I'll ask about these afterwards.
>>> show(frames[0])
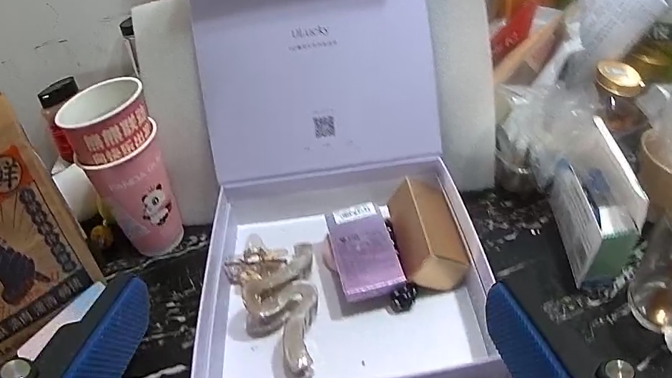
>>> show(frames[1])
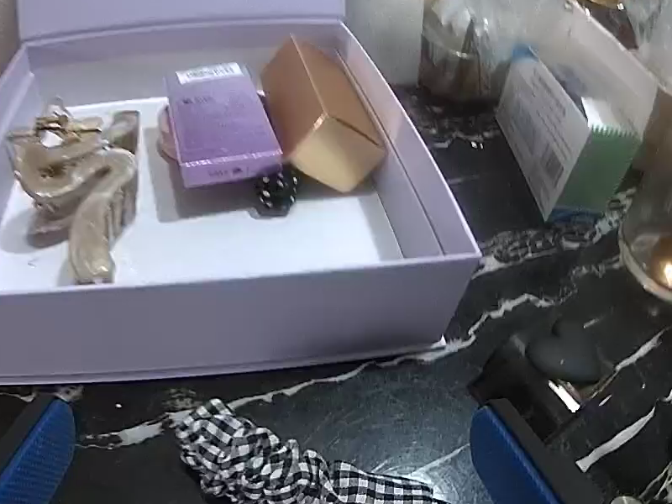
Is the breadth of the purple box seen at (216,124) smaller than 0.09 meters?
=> yes
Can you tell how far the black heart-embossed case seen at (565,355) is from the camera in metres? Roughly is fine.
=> 0.18
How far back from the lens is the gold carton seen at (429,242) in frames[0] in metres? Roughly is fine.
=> 0.34
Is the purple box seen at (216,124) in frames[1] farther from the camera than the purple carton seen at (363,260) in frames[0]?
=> no
